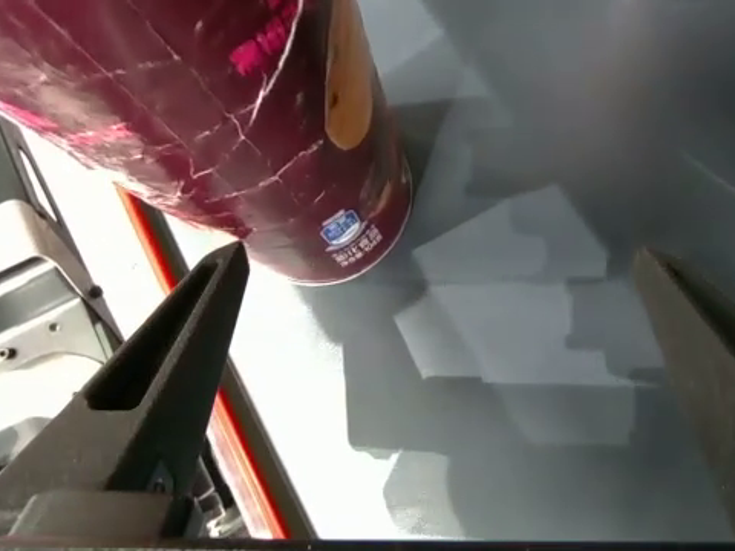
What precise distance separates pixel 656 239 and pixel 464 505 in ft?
0.375

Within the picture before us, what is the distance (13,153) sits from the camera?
1.325ft

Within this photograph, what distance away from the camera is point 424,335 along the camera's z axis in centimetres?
17.9

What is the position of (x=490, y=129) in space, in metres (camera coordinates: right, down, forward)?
(0.048, -0.057, 0.191)

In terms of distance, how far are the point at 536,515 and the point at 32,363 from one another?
0.358m

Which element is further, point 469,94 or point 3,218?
point 3,218

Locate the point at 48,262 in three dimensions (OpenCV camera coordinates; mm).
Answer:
(-229, -9, 379)

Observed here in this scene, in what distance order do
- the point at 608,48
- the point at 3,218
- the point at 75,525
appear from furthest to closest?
1. the point at 3,218
2. the point at 608,48
3. the point at 75,525

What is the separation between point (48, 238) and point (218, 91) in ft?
1.221

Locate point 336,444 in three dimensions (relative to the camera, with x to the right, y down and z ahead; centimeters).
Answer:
(-1.1, 5.9, 17.7)

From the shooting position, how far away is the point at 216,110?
0.082m

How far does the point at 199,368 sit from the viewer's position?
0.312 feet

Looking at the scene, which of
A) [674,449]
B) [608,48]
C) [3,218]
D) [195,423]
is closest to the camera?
[195,423]

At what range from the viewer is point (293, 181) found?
0.110 meters

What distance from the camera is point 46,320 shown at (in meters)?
0.379

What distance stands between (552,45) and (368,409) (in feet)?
0.522

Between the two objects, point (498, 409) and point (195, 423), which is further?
point (498, 409)

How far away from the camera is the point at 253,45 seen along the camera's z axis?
0.246 ft

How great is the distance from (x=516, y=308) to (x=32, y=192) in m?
0.385

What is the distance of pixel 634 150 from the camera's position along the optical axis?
17.8 cm

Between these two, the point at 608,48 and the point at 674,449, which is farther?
the point at 608,48

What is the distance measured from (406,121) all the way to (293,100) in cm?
11.6

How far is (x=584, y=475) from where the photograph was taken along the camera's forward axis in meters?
0.159
